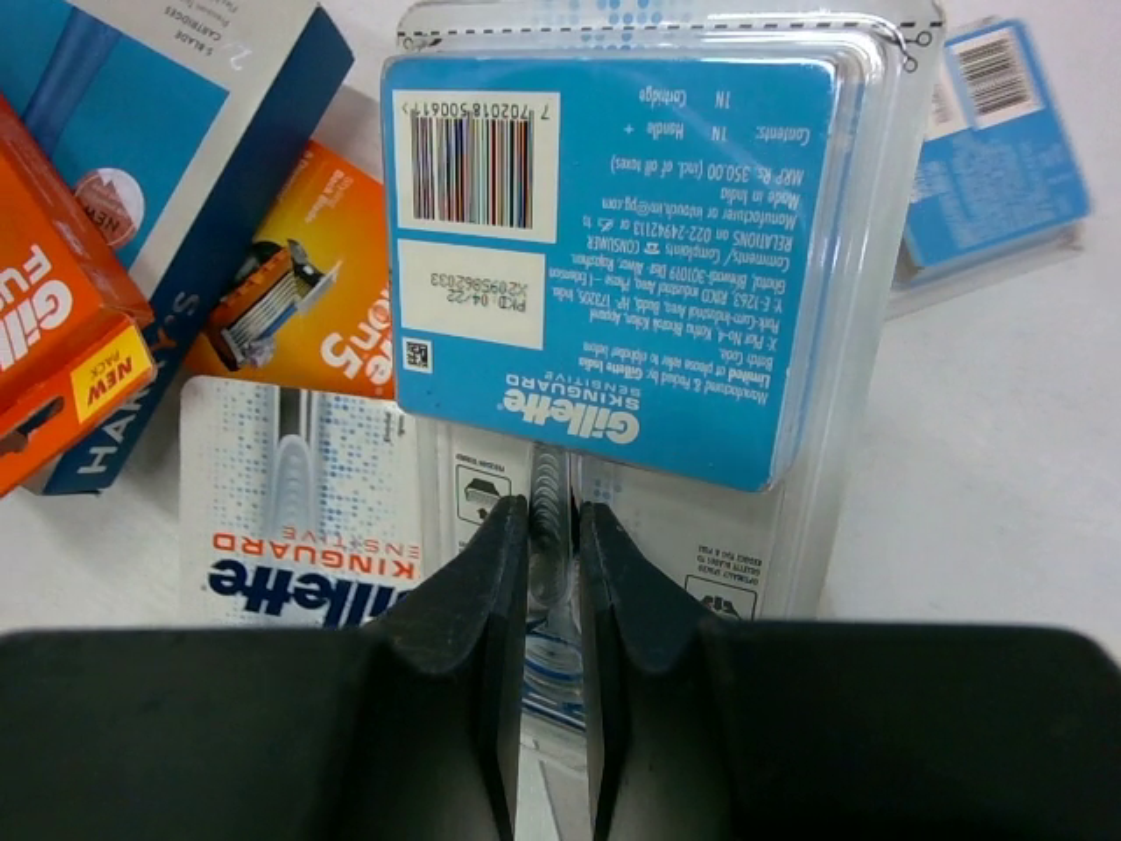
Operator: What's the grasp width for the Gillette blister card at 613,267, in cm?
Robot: about 8.0 cm
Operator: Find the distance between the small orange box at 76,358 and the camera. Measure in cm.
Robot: about 20.8 cm
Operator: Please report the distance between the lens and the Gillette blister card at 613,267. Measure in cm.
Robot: about 11.8 cm
